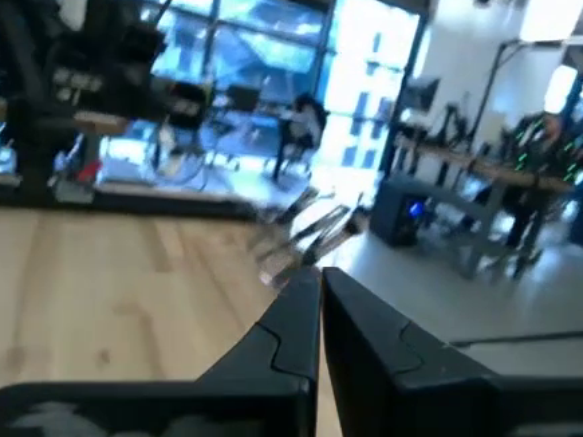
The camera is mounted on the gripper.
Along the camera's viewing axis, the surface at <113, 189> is 0.77 metres out.
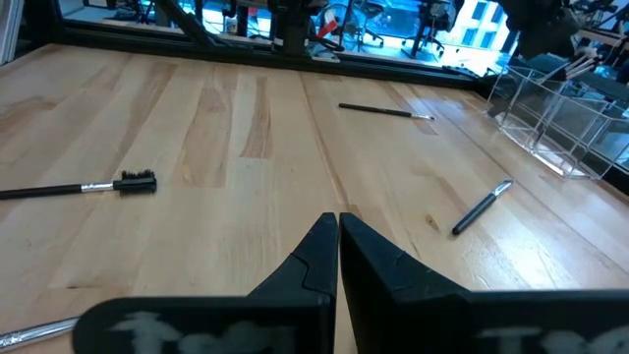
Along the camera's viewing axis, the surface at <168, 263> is 0.19 metres out.
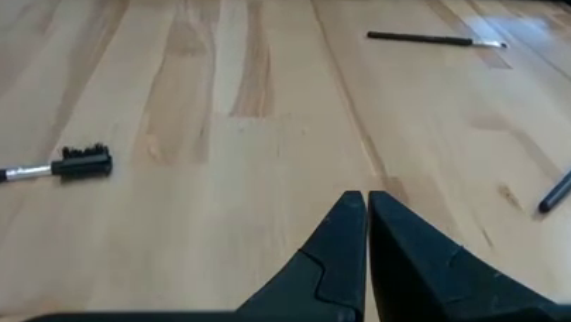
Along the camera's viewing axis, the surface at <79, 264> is 0.21 metres out.
